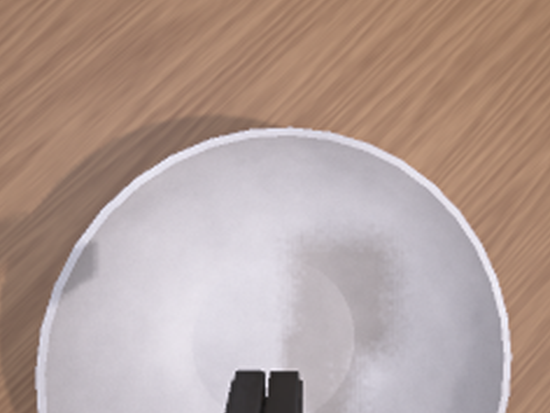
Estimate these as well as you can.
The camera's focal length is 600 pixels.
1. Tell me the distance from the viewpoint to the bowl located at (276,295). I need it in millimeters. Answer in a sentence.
The bowl located at (276,295) lies at roughly 283 mm from the camera.
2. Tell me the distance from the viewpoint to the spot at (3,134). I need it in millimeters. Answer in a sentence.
The spot at (3,134) lies at roughly 276 mm from the camera.
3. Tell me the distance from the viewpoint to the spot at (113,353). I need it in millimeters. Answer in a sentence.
The spot at (113,353) lies at roughly 258 mm from the camera.
